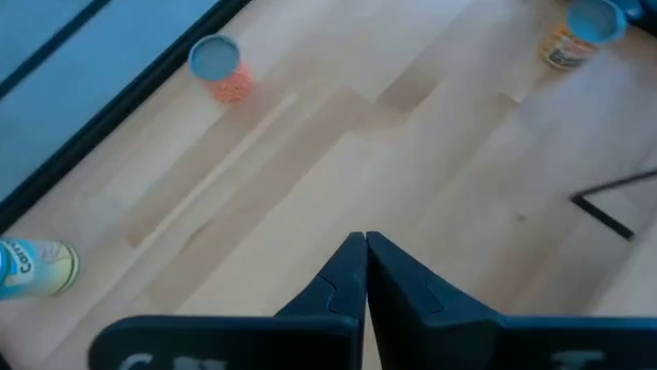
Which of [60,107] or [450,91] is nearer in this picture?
[450,91]

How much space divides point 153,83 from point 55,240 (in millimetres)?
239

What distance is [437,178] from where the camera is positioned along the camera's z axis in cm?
42.4

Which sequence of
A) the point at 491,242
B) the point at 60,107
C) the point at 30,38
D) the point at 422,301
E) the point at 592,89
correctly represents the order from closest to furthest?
1. the point at 422,301
2. the point at 491,242
3. the point at 592,89
4. the point at 60,107
5. the point at 30,38

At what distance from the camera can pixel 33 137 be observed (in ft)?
4.85

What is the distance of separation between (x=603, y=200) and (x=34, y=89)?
2.05 meters

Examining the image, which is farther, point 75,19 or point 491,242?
point 75,19

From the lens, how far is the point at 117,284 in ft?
1.38

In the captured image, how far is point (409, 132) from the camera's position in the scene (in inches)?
17.34

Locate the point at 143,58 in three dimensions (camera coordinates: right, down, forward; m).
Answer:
(-0.828, -0.567, 1.538)

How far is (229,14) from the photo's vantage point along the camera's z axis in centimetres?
49.3

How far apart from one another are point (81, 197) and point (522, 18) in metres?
0.64

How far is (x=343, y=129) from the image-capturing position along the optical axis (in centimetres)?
44.7

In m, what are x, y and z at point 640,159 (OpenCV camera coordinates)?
(0.379, -0.031, 0.414)

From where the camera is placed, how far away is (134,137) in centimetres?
46.5

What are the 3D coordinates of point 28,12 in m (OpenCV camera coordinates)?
(-1.436, -0.826, 1.647)

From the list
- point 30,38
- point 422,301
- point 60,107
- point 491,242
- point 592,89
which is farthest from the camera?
point 30,38

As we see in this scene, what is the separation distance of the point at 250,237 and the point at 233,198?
54 mm

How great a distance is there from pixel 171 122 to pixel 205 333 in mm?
486

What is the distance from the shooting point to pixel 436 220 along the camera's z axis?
412 mm

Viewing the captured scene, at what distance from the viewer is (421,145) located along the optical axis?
43.5 centimetres

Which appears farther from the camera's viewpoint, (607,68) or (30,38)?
(30,38)

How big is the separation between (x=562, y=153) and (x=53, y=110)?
73.57 inches
